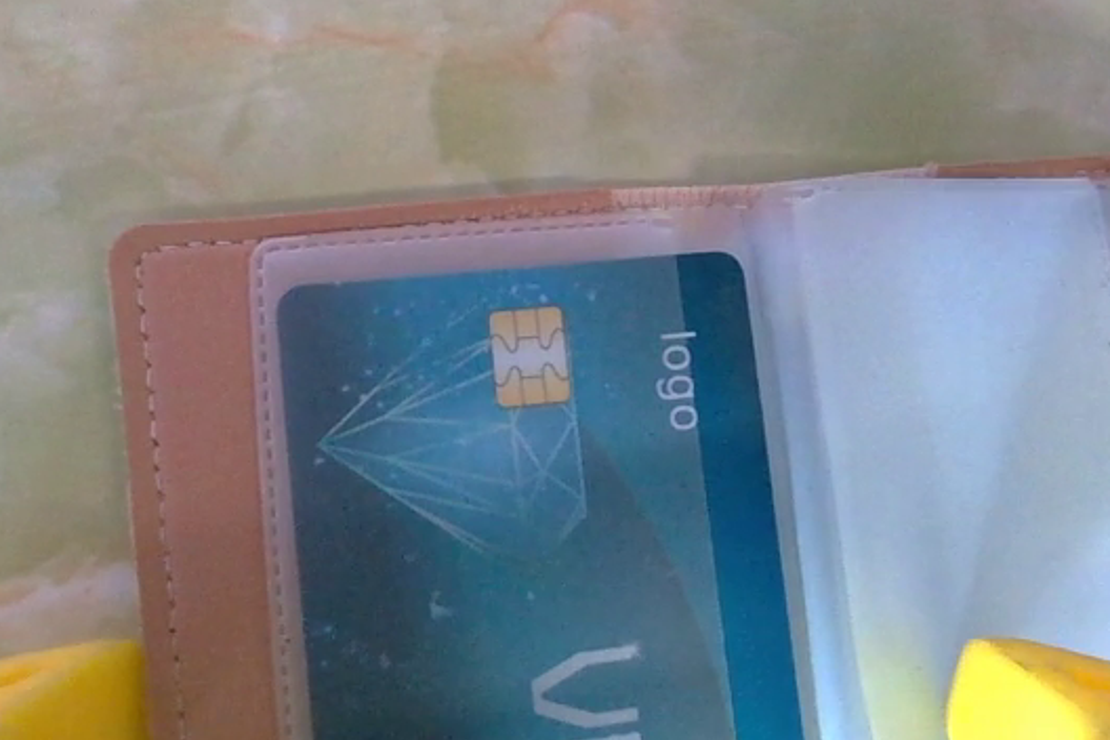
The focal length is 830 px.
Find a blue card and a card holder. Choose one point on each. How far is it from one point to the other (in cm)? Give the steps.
Blue card: at (551, 675), depth ≈ 9.3 cm
Card holder: at (188, 307), depth ≈ 9.7 cm
Difference in the image plane ≈ 6.0 cm
Depth difference = 9.7 − 9.3 = 0.4 cm
Total distance = √(difference in the image plane² + depth difference²) = √(6.0² + 0.4²) = 6.0 cm
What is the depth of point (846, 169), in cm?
11.2
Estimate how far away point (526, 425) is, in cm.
9.5
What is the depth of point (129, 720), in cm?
8.8
